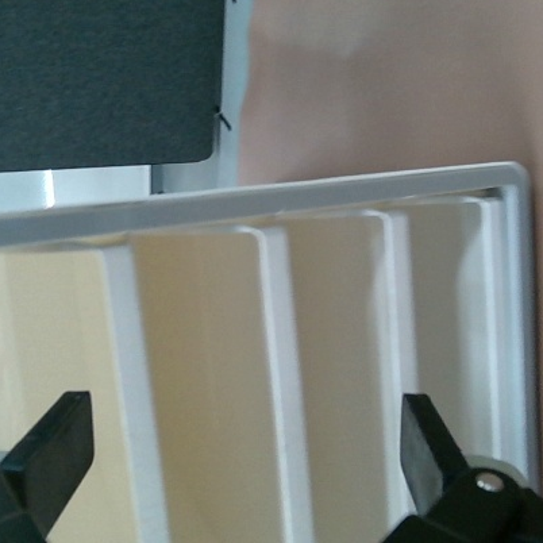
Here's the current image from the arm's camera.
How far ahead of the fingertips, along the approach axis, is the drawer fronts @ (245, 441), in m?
0.067m.
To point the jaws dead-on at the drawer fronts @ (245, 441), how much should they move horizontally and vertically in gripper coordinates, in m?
Left 0.005m, then down 0.041m.
